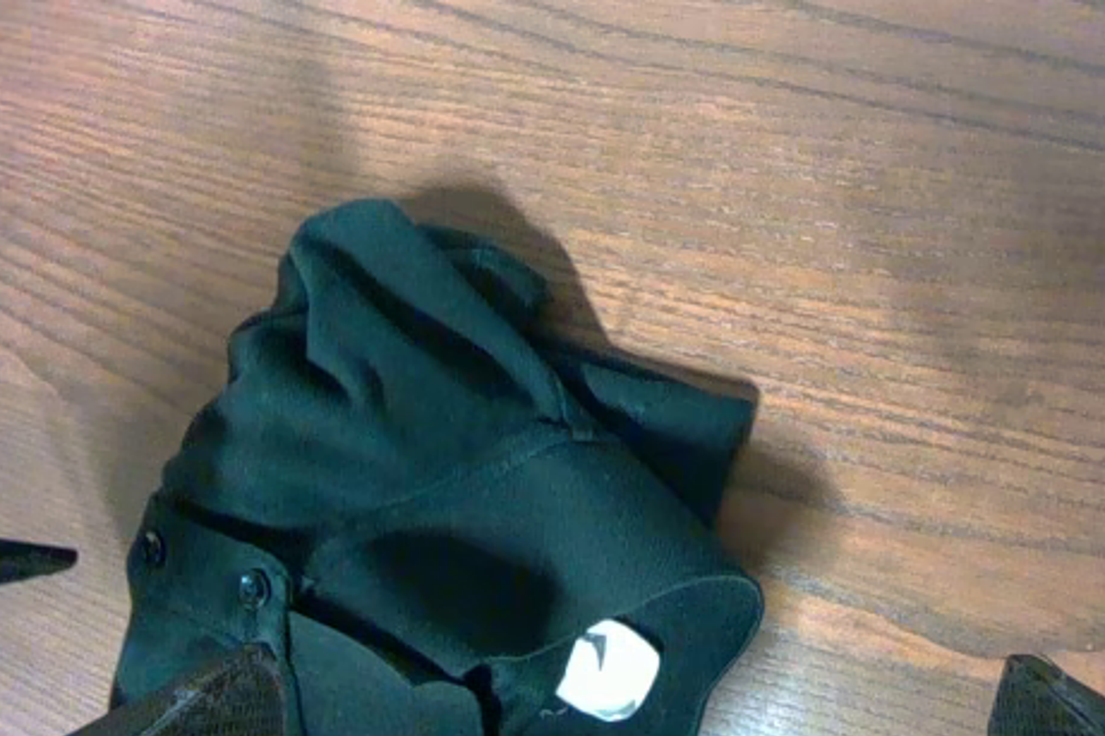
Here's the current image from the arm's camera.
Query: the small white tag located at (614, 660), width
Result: 2.8 cm
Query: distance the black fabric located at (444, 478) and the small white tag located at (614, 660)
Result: 8.6 cm
